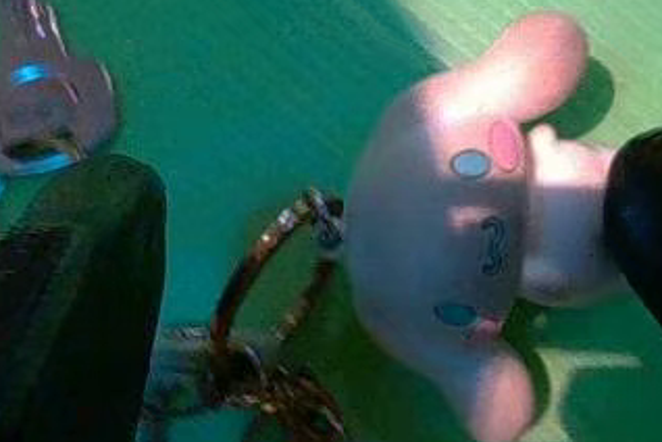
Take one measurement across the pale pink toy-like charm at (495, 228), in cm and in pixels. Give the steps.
Actual size ≈ 3.1 cm
Opposite edges: (345, 234), (599, 225)
Size in pixels = √((599 - 345)² + (234 - 225)²) = 254 px
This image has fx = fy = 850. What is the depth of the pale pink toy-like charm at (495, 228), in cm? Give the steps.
Depth = focal length · actual size / size in pixels = 850 · 3.1 / 254 = 10.4 cm
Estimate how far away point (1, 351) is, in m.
0.063
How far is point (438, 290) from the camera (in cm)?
9.9
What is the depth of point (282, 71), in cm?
13.2
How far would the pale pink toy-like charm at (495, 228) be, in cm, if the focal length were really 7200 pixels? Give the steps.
Depth = focal length · actual size / size in pixels = 7200 · 3.1 / 254 = 87.9 cm
